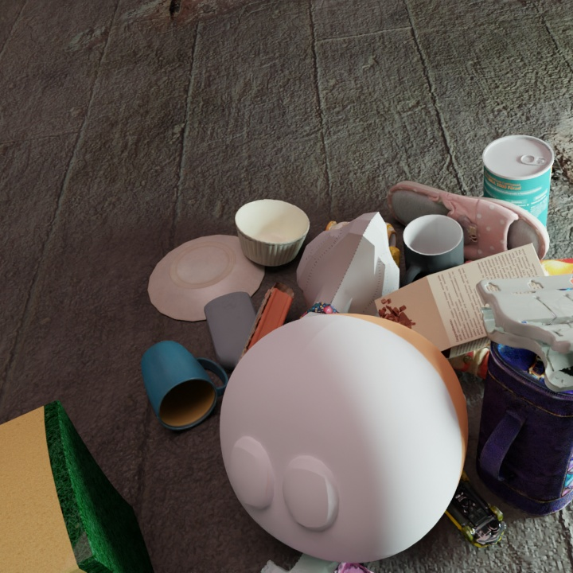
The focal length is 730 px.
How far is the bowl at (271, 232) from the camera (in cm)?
114.9
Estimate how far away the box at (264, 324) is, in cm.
99.1
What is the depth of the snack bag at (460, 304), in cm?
92.2
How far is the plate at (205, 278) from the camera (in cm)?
115.4
